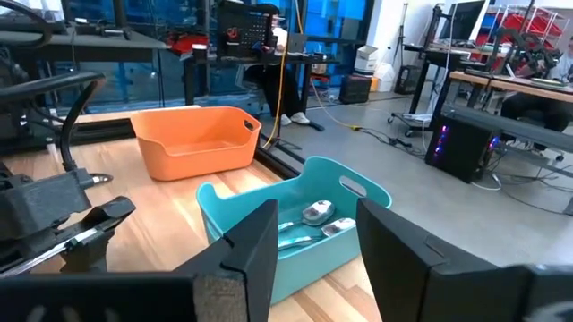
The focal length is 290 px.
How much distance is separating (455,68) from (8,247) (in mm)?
3583

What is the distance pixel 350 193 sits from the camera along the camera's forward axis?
39.7 centimetres

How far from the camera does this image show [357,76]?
4511mm

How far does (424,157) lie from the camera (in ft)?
9.431

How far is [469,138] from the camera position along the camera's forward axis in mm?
2495

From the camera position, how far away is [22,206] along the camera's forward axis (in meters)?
0.192

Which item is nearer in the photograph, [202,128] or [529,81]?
[202,128]

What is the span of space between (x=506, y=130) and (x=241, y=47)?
223.8 centimetres

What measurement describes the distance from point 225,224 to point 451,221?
202.4 cm

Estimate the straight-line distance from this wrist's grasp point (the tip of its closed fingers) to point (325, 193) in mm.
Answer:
321

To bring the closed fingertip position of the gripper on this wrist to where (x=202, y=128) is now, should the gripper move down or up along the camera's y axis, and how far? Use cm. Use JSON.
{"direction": "up", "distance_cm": 8.7}

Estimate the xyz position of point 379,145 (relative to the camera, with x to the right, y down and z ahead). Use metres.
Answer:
(0.941, -0.178, 3.128)

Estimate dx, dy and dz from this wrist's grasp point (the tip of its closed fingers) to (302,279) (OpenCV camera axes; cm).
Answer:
(0.0, 10.2, 18.7)

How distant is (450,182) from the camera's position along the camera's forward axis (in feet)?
8.192

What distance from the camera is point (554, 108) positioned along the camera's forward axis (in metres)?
2.292

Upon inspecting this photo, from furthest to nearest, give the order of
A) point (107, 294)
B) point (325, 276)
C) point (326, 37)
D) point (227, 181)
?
point (326, 37)
point (227, 181)
point (325, 276)
point (107, 294)

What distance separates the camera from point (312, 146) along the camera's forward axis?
2898mm

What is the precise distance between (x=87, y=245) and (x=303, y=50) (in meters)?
3.058

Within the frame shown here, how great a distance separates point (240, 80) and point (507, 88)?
2.605 metres

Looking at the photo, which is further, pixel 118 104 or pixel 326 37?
pixel 326 37

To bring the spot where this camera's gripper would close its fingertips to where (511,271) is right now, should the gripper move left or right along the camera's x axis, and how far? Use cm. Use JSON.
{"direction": "right", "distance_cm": 2.0}

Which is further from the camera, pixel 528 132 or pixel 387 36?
pixel 387 36

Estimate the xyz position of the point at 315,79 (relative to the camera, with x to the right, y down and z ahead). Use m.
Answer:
(0.366, -1.267, 4.447)

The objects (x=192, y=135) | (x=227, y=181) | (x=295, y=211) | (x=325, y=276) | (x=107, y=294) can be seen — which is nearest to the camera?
(x=107, y=294)

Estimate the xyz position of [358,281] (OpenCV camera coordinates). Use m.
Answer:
(0.075, 0.135, 0.327)

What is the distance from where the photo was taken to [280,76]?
8.858 feet

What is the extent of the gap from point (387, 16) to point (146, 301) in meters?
5.879
